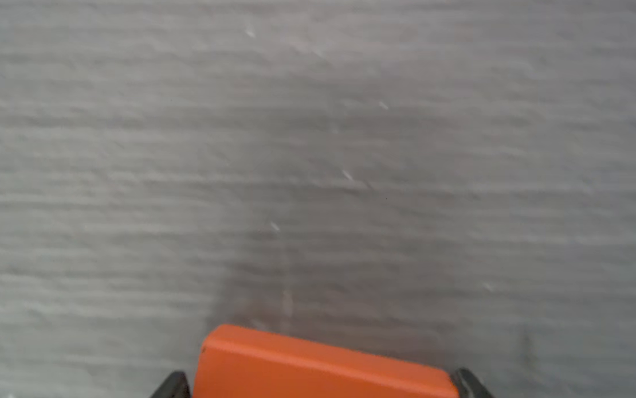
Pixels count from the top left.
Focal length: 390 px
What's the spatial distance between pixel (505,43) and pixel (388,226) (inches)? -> Around 2.2in.
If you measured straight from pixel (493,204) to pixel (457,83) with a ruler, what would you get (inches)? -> Estimated: 1.3in.
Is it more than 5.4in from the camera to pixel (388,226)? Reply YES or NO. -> NO.
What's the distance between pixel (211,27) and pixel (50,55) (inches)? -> About 2.0in.
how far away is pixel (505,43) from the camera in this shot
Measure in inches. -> Around 4.0in.
